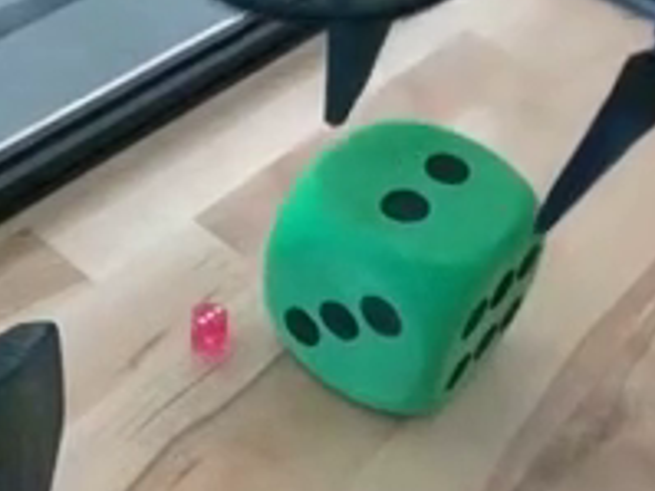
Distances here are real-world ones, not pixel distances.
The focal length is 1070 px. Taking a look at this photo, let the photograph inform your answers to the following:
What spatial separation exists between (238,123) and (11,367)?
1.408ft

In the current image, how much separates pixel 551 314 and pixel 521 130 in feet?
0.405

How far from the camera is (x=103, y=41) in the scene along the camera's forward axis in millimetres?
1988

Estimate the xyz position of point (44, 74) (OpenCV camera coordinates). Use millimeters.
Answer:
(-511, -310, 1897)

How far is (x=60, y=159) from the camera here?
464 millimetres

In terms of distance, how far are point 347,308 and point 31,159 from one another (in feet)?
0.554

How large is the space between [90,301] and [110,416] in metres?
0.057

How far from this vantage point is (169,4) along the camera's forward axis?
2110 mm

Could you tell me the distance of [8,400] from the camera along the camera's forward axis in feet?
0.297

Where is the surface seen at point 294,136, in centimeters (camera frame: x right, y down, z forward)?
(-1.6, -5.3, 51.2)

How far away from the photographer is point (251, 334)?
424 mm

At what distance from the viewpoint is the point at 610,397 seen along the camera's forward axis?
0.425m

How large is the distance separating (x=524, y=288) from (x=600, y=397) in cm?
5.3

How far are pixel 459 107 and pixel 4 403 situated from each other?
475 mm

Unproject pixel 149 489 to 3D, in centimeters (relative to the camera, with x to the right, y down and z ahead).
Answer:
(-6.1, 8.3, 36.9)

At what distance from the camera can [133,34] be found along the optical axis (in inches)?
79.47

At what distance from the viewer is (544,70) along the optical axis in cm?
58.1

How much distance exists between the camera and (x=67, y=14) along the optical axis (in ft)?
6.680
